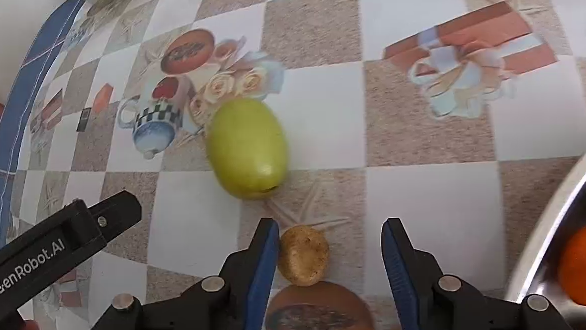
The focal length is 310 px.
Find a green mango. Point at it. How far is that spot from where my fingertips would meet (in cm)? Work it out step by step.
Where the fingertips would meet: pixel (330, 232), depth ≈ 12.9 cm
Green mango: pixel (247, 146), depth ≈ 13.1 cm
Forward = object depth − fingertip depth = 13.1 − 12.9 = 0.2 cm
Right of the fingertips ≈ -3.6 cm
Down from the fingertips ≈ -3.7 cm
Total distance = √(forward² + right² + down²) = √(0.2² + (-3.6)² + (-3.7)²) = 5.2 cm
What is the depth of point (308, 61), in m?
0.177
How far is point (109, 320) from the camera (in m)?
0.056
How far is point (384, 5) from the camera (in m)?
0.176
